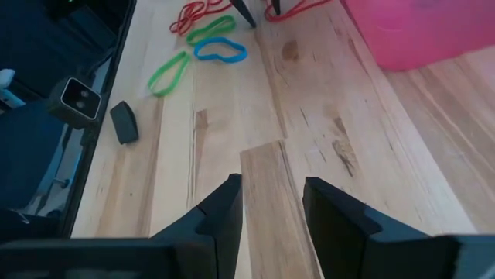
From this photo, how wide is the small black block at (x=121, y=112)?
(A) 0.6 cm (B) 1.2 cm (C) 2.3 cm (D) 4.6 cm
C
Give me the direct distance from the pink bin at (x=403, y=34) to the small black block at (x=121, y=112).
(A) 28.8 cm (B) 17.8 cm (C) 46.6 cm
A
